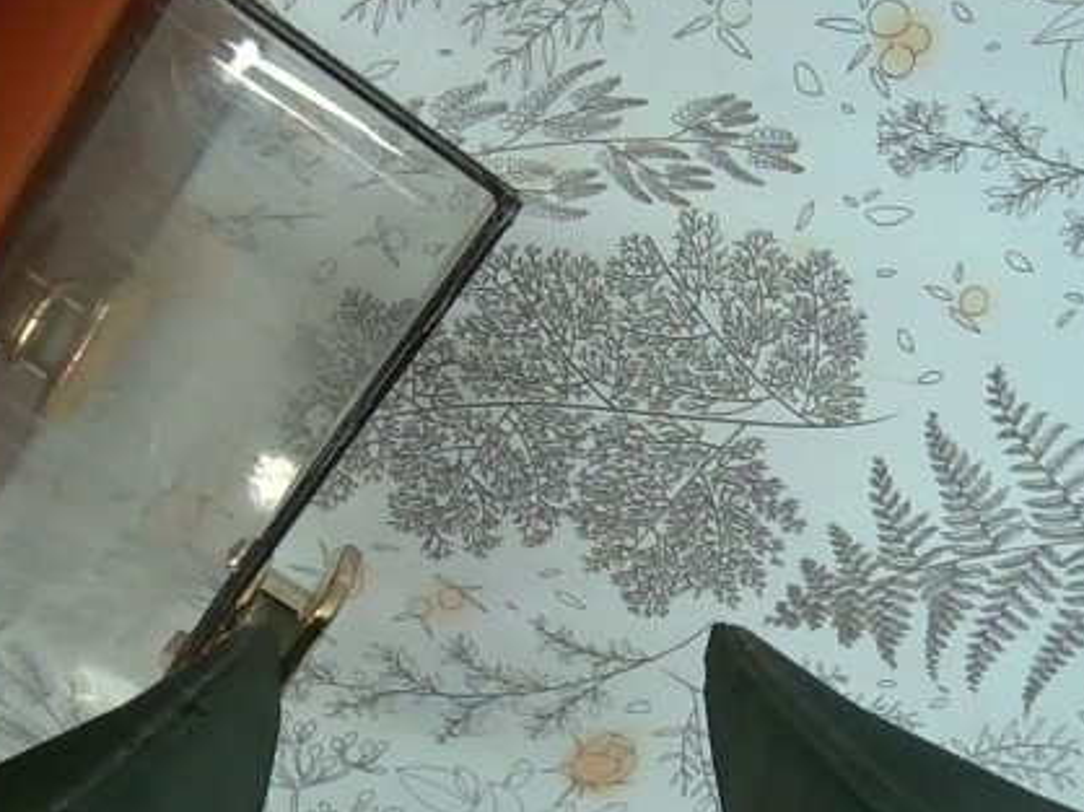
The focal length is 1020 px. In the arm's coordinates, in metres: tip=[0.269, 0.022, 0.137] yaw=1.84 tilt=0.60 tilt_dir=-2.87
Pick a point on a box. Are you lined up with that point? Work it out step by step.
Box: pixel (3, 335)
Going straight down, the gripper lands at: (501, 458)
Offset right in the image ≈ -0.129 m
Offset up in the image ≈ 0.032 m
Image right, in the arm's axes = (cos(yaw), sin(yaw)) = (cos(1.84), sin(1.84)) = (-0.266, 0.964)
Image up, in the arm's axes = (-sin(yaw), cos(yaw)) = (-0.964, -0.266)
Move = offset right * image right + offset up * image up = -0.129 * (-0.266, 0.964) + 0.032 * (-0.964, -0.266) = (0.003, -0.133) m
New position = tip + move = (0.269, 0.022) + (0.003, -0.133) = (0.272, -0.111) m
Length of the move = sqrt(0.003^2 + (-0.133)^2) = 0.133 m
Lined up (within 0.02 m)? 0.133 >= 0.02, so no
